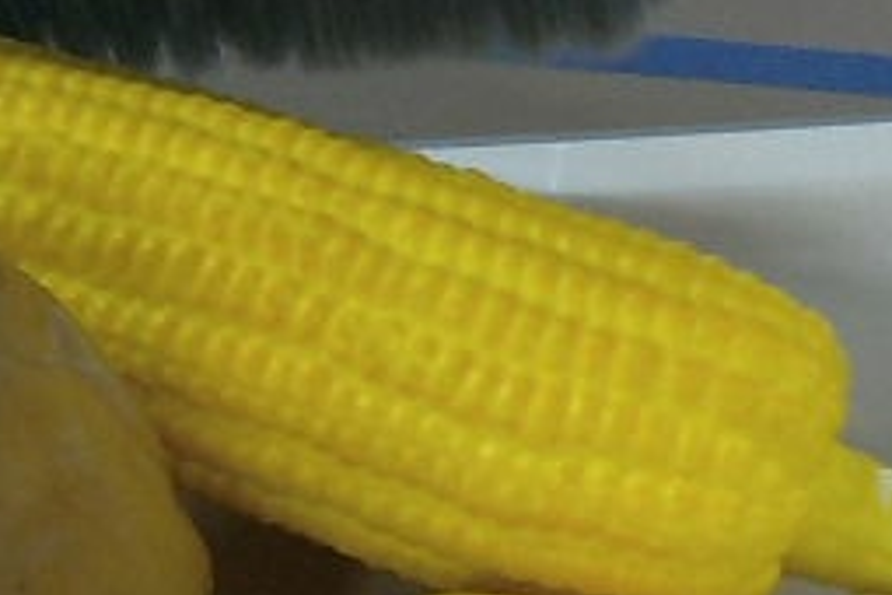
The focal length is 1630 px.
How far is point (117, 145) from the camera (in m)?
0.190
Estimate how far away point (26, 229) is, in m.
0.189
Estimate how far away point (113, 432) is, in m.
0.170
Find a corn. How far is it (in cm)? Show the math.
Location: (452, 376)
Opposite edges: (216, 499), (336, 137)
Apparent size = √((336 - 216)² + (499 - 137)²) = 381 px
Actual size ≈ 4.5 cm
Distance = focal length · actual size / apparent size = 1630 · 4.5 / 381 = 19.3 cm
